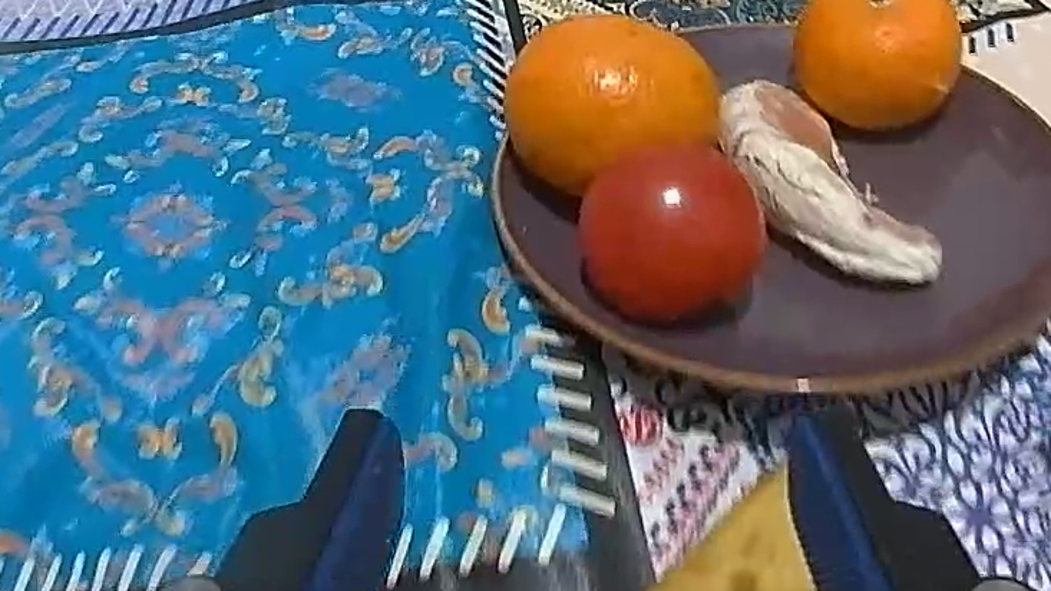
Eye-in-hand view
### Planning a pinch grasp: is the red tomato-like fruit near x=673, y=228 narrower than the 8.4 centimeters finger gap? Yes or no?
yes

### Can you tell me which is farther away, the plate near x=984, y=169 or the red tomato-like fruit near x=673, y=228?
the plate

